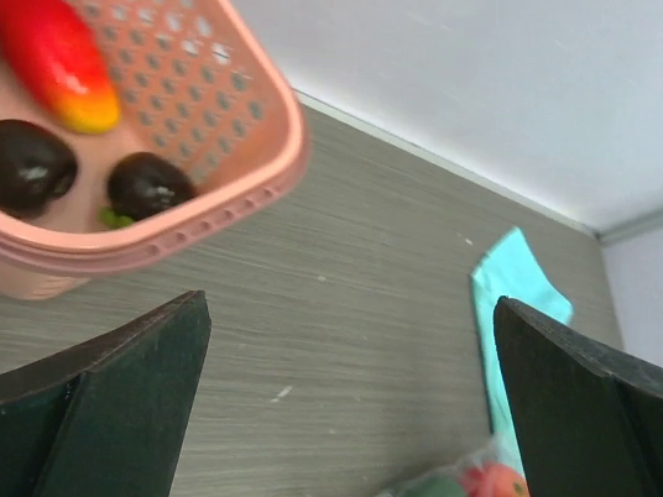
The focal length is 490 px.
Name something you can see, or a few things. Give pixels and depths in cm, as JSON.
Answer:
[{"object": "red-yellow fruit", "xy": [55, 48], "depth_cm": 35.8}]

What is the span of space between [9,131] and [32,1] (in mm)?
110

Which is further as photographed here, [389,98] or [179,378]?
[389,98]

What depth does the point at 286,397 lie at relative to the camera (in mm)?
429

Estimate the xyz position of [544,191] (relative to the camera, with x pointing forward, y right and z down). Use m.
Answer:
(0.805, 0.364, -0.098)

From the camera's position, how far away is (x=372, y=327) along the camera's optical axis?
513 millimetres

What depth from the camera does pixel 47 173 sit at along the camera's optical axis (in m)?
0.33

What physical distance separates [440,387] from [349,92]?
0.37 meters

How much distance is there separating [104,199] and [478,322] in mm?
450

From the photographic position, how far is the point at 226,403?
0.40 m

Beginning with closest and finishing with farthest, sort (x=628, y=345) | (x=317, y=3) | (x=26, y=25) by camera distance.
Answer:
(x=26, y=25)
(x=317, y=3)
(x=628, y=345)

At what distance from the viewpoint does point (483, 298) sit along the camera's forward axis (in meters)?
0.63

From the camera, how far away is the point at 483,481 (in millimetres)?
446

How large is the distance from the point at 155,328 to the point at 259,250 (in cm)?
35.7

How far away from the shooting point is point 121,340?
4.08 inches

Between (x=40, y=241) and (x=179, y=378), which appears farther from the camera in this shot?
(x=40, y=241)

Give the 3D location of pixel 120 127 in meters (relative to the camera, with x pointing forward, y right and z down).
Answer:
(0.419, -0.179, -0.102)

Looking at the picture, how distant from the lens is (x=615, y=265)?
92.2 cm
